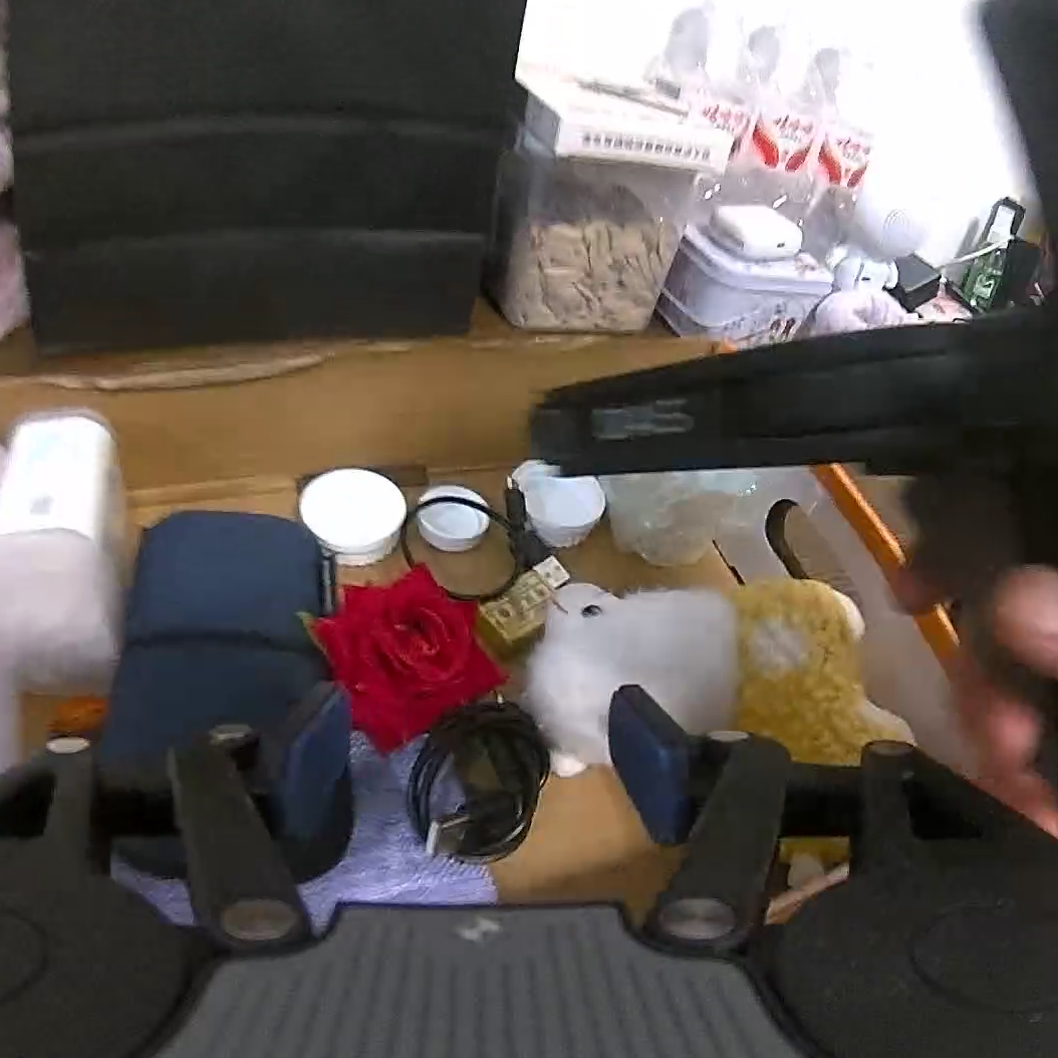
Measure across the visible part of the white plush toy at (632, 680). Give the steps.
Actual size ≈ 6.7 cm
Edges: (527, 680), (738, 680)
Size in pixels = 738 − 527 = 211 px
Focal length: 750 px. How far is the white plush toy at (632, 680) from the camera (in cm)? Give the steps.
Depth = focal length × actual size ÷ size in pixels = 750 × 6.7 ÷ 211 = 23.8 cm
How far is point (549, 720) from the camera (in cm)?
22.3
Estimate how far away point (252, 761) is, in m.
0.101
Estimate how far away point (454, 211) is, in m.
0.369
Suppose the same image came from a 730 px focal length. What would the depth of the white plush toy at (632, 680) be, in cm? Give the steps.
Depth = focal length × actual size ÷ size in pixels = 730 × 6.7 ÷ 211 = 23.2 cm
